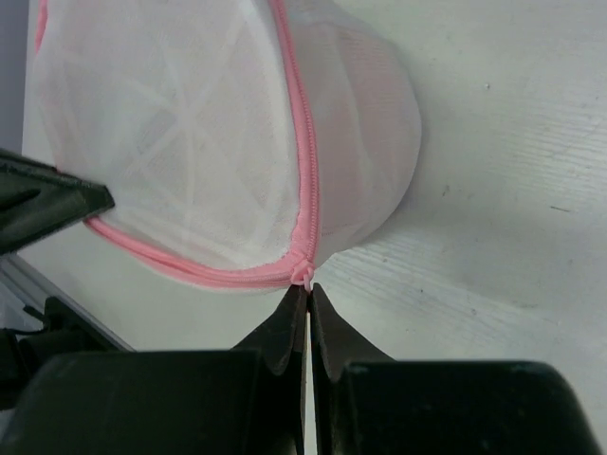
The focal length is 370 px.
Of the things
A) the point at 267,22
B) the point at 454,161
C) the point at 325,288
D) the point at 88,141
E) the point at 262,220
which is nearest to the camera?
the point at 267,22

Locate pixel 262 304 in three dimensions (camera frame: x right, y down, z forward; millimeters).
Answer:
(-43, 63, 328)

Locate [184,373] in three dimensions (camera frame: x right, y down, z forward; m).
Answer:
(-0.012, 0.013, 0.035)

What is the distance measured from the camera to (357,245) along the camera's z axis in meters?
0.27

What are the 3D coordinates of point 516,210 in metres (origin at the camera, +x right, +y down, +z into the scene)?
(0.120, -0.013, 0.217)

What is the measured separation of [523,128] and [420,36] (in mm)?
89

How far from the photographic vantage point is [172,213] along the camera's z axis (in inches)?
7.08

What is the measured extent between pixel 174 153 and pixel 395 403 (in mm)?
164

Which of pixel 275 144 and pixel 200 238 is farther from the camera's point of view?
pixel 200 238

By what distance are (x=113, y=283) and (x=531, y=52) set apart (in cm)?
47.7

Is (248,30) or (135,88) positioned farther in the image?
(135,88)

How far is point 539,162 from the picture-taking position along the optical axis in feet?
0.69

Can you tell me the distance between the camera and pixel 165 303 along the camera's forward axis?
40.4 cm

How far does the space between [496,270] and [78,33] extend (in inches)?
9.87

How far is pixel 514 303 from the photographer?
8.69 inches

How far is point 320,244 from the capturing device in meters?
0.14

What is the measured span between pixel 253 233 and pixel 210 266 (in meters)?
0.03

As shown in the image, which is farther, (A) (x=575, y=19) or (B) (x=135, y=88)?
(A) (x=575, y=19)

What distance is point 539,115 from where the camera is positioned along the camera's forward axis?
0.682ft

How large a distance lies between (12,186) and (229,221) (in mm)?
130

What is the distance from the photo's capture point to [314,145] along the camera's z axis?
12.7 centimetres

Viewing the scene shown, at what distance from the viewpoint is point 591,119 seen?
7.70 inches

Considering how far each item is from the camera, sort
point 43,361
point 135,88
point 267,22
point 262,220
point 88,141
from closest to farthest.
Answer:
point 267,22
point 262,220
point 135,88
point 88,141
point 43,361
